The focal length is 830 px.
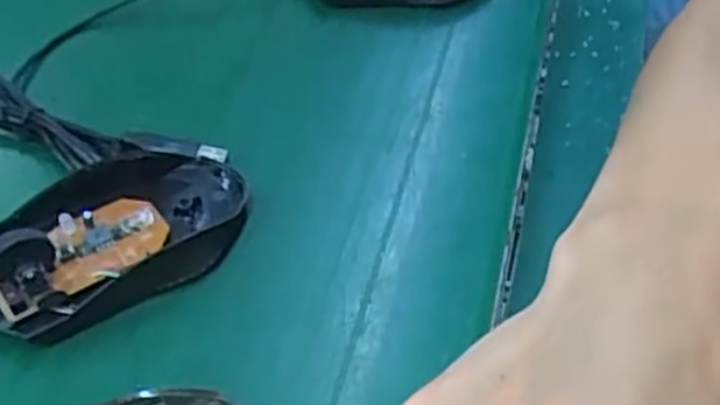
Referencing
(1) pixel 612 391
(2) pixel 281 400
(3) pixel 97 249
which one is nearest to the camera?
(1) pixel 612 391

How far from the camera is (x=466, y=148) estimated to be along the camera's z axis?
40.4 centimetres

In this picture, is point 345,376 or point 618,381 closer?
point 618,381

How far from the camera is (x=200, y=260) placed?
1.134ft

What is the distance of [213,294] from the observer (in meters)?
0.34

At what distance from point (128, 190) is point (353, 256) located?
4.00 inches

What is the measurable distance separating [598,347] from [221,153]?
23.1 cm

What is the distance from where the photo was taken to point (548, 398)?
7.54 inches

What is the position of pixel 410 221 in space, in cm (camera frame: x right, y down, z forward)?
(2.3, 0.8, 36.9)

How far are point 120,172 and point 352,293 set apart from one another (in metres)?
0.11

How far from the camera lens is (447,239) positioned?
1.202 feet

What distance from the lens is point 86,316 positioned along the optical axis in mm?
329

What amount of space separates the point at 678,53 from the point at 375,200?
147mm

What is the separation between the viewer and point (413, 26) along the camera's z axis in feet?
1.54

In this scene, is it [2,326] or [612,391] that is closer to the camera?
[612,391]

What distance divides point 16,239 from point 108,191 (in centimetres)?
5.0

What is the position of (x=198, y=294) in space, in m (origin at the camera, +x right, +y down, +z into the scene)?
(-0.064, 0.037, 0.338)

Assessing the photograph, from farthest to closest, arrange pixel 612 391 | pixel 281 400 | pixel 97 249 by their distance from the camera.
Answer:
pixel 97 249
pixel 281 400
pixel 612 391

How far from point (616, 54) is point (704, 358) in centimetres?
29.0

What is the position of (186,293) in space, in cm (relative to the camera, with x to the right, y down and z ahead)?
(-6.8, 3.7, 33.8)

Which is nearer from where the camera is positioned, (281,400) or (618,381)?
(618,381)

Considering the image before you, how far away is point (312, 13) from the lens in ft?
1.56

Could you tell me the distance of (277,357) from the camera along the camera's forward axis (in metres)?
0.32
